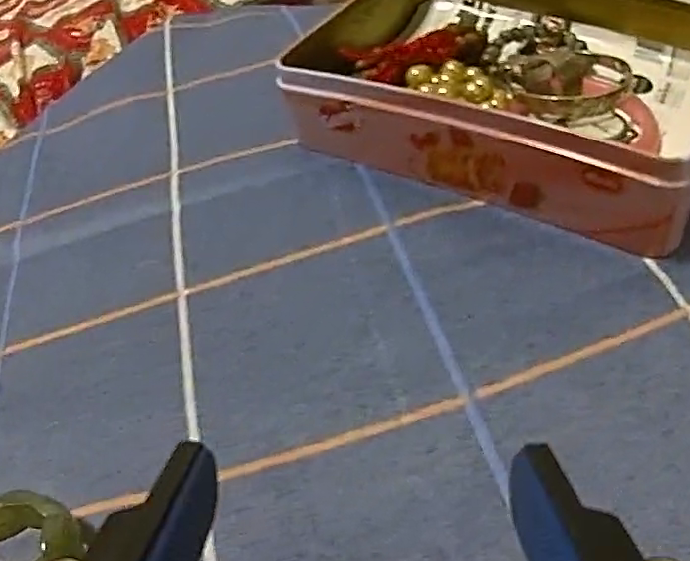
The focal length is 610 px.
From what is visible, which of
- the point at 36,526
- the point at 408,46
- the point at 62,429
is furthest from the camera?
the point at 408,46

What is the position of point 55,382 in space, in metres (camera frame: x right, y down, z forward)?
(-0.117, 0.040, 0.224)

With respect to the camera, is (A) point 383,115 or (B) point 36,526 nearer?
(B) point 36,526

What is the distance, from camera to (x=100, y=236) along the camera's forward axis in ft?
0.923

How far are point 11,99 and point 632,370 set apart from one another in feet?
1.524

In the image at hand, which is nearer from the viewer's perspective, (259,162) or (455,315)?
(455,315)

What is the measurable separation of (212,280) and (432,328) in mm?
94

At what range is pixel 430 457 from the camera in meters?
0.180

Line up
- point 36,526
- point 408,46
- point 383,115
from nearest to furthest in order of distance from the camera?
1. point 36,526
2. point 383,115
3. point 408,46

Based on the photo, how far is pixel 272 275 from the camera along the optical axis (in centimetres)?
24.5

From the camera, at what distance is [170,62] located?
0.387 metres

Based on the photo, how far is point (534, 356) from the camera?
19.9cm

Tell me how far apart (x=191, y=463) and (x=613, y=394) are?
138mm

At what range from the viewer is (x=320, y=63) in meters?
0.305

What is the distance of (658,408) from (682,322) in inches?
1.53

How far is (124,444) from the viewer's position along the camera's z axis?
0.199 m

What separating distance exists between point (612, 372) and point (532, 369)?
0.091ft

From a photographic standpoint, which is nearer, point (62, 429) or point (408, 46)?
point (62, 429)

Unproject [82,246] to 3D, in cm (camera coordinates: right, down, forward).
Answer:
(-12.8, -1.7, 27.9)

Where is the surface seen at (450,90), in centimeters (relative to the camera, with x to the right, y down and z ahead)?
(4.6, -8.4, 25.9)

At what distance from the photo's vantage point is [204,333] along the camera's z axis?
230 millimetres

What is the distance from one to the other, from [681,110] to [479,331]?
0.569 ft

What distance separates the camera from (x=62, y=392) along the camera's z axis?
0.722 feet
